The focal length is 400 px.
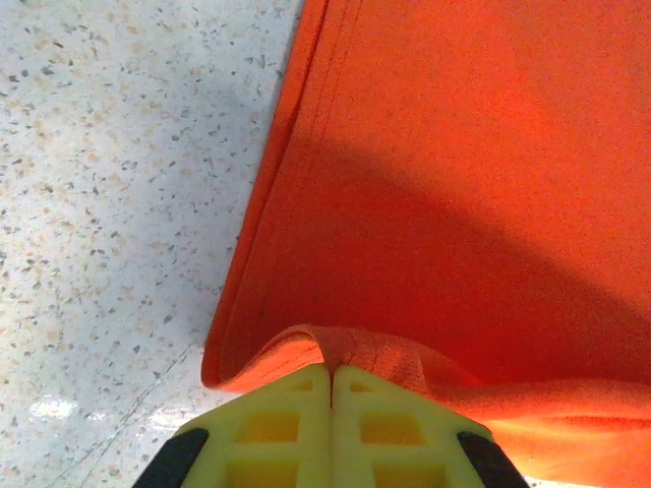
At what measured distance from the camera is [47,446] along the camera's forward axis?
17.2 cm

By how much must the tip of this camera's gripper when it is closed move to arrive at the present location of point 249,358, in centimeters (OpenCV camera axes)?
(-3.8, 2.1, 9.7)

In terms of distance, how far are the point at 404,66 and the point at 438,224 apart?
83 mm

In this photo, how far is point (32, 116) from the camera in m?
0.16

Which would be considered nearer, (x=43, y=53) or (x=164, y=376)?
(x=43, y=53)

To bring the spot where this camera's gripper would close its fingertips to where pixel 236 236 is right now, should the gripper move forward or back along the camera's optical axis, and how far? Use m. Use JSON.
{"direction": "forward", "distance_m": 0.093}

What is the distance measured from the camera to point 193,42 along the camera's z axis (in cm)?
17.1

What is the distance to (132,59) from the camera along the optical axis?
165 millimetres

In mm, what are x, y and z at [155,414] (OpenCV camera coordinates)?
(-80, 80, 184)

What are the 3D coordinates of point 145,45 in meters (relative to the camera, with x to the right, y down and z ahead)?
(-0.076, -0.084, 0.166)

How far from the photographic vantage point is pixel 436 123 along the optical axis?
208 mm

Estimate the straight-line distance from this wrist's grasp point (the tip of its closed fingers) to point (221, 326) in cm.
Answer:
10.6

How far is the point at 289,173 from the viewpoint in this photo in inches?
7.44

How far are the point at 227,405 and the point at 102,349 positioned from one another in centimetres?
13.3

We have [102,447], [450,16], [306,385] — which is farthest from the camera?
[450,16]

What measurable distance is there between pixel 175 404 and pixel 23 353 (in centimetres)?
6.7

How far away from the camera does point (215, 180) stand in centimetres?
18.0

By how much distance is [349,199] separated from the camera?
0.20 m

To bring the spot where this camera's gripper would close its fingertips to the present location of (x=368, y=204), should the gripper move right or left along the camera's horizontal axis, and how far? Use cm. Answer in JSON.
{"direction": "right", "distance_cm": 2.1}

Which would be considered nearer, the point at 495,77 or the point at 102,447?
the point at 102,447

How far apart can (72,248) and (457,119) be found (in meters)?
0.20

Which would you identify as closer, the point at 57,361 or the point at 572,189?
the point at 57,361

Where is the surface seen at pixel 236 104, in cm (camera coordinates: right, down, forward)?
(-4.0, -6.3, 17.9)

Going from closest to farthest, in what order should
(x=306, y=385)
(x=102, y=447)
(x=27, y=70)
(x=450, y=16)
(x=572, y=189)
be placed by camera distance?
(x=306, y=385) → (x=27, y=70) → (x=102, y=447) → (x=450, y=16) → (x=572, y=189)

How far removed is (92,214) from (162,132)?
4.6 cm

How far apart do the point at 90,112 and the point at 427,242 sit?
0.554 ft

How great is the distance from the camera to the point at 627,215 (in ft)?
0.82
